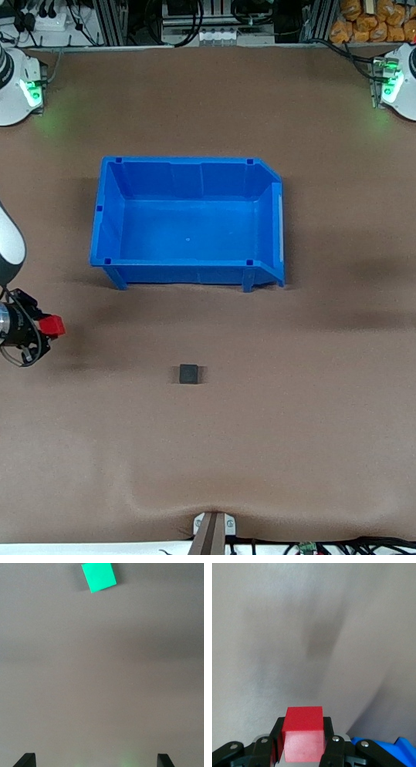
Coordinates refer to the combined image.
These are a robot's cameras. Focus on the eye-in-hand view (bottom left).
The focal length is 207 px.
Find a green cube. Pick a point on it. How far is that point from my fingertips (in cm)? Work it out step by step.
Where the fingertips would meet: at (96, 766), depth ≈ 16.4 cm
Green cube: at (98, 575), depth ≈ 25.5 cm
Ahead = object depth − fingertip depth = 25.5 − 16.4 = 9.1 cm
Right of the fingertips ≈ -0.4 cm
Down from the fingertips ≈ -20.3 cm
Straight-line distance = √(ahead² + right² + down²) = √(9.1² + (-0.4)² + (-20.3)²) = 22.2 cm
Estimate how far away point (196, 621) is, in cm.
31.7
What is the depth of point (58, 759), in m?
0.53
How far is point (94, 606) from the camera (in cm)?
30.9
